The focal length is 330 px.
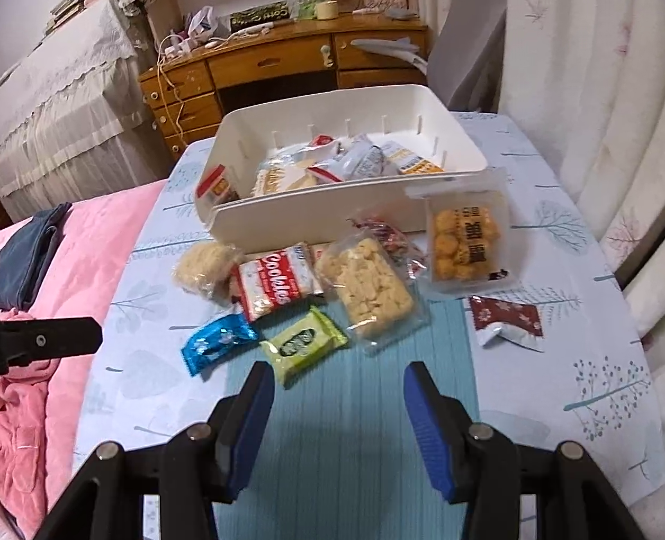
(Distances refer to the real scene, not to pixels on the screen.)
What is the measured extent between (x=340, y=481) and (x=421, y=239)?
10.68 inches

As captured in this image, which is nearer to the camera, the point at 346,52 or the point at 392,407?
the point at 392,407

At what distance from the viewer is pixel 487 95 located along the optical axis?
0.66 metres

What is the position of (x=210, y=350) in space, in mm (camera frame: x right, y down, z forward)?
(-120, 78, 295)

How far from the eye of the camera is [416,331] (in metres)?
0.30

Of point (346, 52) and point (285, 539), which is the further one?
point (346, 52)

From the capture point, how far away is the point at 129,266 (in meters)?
0.41

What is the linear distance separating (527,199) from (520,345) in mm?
230

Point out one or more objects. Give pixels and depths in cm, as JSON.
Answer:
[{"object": "white bin", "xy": [316, 216], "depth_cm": 33.2}, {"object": "striped teal mat", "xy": [358, 428], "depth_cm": 25.2}, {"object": "green snack packet", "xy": [305, 345], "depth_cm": 28.8}]

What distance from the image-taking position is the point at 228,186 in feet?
1.27

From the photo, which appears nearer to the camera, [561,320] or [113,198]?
[561,320]

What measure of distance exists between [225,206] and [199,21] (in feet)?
4.52

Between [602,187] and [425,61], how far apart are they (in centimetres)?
94.0

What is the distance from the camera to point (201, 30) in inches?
42.23

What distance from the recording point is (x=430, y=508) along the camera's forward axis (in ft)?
0.66

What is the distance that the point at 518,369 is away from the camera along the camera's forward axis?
26.0 cm

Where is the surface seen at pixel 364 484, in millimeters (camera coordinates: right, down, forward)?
(25, 175, 222)

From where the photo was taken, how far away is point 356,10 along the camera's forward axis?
113.1 centimetres
